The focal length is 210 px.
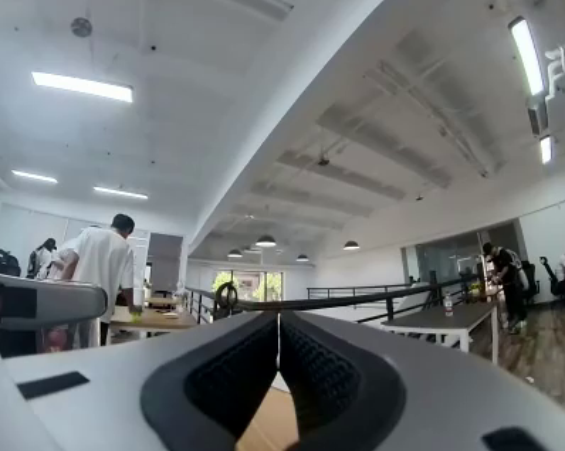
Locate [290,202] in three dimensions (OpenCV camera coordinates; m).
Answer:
(0.233, -0.688, 6.257)

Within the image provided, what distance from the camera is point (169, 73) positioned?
2.291 m

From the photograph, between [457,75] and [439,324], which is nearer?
[439,324]

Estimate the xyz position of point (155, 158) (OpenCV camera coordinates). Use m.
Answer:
(-2.872, -1.484, 4.243)

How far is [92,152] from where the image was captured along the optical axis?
3.824 m

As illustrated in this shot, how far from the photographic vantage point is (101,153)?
390.4 cm

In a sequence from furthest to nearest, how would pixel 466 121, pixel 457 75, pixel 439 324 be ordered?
pixel 466 121 > pixel 457 75 > pixel 439 324

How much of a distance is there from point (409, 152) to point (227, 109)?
3.802 meters

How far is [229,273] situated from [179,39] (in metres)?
6.730

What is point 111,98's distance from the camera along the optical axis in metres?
2.534

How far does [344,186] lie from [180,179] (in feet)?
14.708

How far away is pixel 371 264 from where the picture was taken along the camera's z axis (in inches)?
285.81

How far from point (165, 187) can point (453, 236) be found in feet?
27.110

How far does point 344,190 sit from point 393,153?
223.9cm

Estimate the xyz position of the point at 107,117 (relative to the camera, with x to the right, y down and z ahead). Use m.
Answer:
(-3.165, -1.894, 2.895)

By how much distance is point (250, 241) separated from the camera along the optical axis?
25.469 feet

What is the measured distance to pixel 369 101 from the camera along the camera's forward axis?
2834 mm

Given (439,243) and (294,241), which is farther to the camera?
(294,241)

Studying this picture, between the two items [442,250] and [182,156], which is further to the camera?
[442,250]

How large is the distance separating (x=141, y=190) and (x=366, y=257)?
7540mm

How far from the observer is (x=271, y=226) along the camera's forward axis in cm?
804.8

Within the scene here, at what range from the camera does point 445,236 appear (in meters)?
5.350

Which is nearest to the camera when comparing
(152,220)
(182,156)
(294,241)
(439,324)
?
(439,324)
